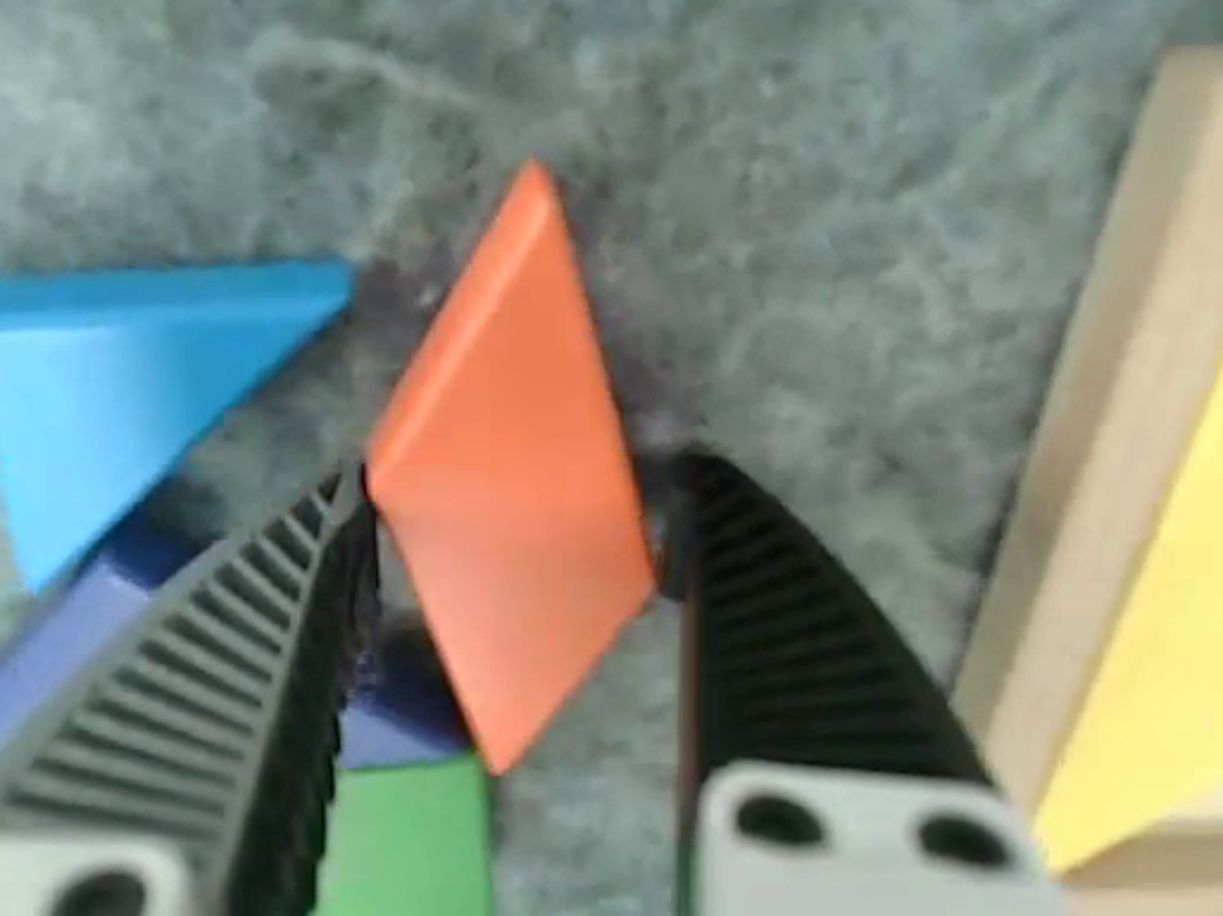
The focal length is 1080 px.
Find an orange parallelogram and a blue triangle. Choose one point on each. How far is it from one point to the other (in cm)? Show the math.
Orange parallelogram: at (503, 491), depth ≈ 10.6 cm
Blue triangle: at (101, 372), depth ≈ 9.7 cm
Offset in the image plane ≈ 3.8 cm
Depth offset = 10.6 − 9.7 = 0.9 cm
Distance = √(offset in the image plane² + depth offset²) = √(3.8² + 0.9²) = 3.9 cm
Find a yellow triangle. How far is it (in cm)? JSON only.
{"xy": [1159, 741], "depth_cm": 12.4}
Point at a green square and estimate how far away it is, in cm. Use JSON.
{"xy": [408, 831], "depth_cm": 13.3}
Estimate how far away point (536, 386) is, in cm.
10.1
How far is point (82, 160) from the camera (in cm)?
10.0
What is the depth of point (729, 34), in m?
0.095
